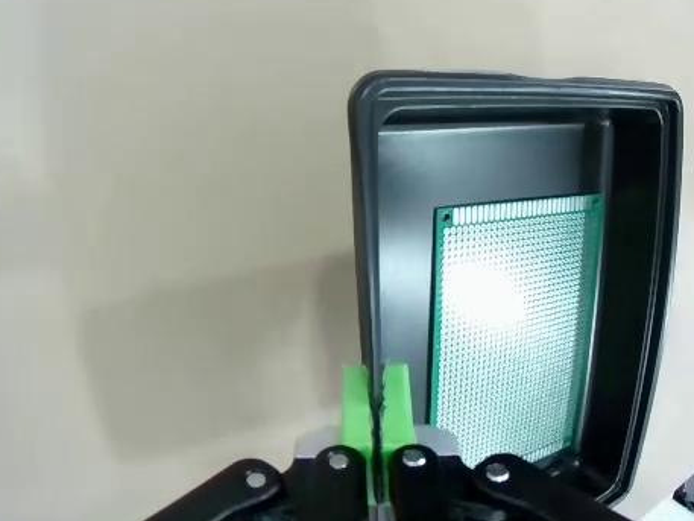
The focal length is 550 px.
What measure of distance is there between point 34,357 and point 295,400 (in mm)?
120

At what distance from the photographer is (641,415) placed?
190 millimetres

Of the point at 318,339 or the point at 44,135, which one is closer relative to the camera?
the point at 44,135

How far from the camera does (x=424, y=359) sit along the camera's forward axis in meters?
0.171

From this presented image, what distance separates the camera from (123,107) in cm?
19.4

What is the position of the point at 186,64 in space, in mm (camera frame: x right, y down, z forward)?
(-65, -76, 201)

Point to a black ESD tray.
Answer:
(407, 268)

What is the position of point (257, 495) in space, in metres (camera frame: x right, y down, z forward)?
(-0.018, 0.046, 0.099)

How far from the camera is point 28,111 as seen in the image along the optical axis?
0.582 feet

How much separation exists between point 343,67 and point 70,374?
0.176m

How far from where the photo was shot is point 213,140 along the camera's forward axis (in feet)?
0.698

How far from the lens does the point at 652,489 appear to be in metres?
0.455

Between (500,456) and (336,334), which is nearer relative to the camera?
(500,456)

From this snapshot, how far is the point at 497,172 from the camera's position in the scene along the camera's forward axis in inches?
6.32

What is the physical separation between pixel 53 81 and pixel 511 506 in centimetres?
20.1

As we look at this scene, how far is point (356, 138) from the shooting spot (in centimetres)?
11.5

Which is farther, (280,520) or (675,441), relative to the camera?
(675,441)

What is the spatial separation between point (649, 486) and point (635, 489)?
3.0 cm
